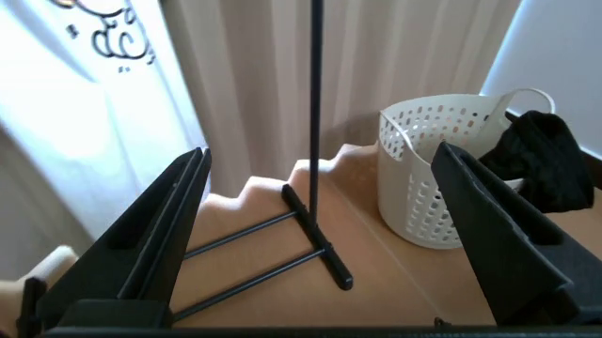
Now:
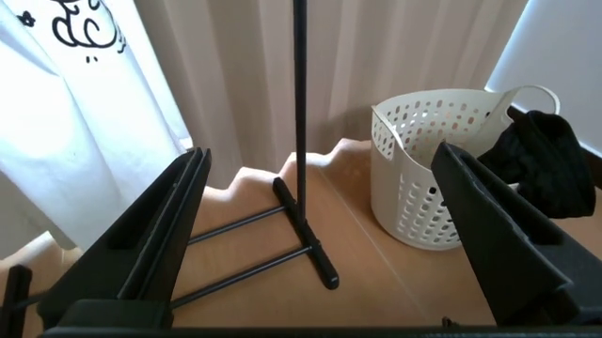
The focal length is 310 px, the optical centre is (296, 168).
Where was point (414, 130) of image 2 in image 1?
[417, 134]
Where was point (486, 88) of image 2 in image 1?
[481, 94]
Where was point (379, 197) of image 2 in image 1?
[388, 199]
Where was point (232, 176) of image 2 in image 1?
[242, 184]
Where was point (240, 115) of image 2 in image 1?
[250, 123]
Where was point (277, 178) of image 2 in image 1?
[285, 185]
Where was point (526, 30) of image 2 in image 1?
[516, 39]
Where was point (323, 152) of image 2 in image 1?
[327, 158]
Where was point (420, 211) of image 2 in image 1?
[430, 210]
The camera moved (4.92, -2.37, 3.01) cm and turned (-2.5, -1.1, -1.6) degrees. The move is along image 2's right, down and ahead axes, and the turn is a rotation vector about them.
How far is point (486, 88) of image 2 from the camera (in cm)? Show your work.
Match in image 1: (481, 94)
Lens distortion: small
Corrected for the turn = (481, 94) rotated by (2.5, 1.1, 1.6) degrees = (494, 84)
Disparity in x = 494 - 486 = 8 px, too small to triangulate
Estimated depth ≈ 134.5 cm
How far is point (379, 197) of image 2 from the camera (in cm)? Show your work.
Match in image 1: (388, 199)
Lens distortion: small
Corrected for the turn = (388, 199) rotated by (2.5, 1.1, 1.6) degrees = (393, 188)
Disparity in x = 393 - 379 = 14 px
Pixels from centre = 393 - 296 = 97 px
Depth = (focal length * move right - pixels from centre * move ahead) / disparity = (310 * 4.92 - 97 * 3.01) / 14 = (1525.2 - 291.97) / 14 = 1233.23 / 14 = 88.1 cm
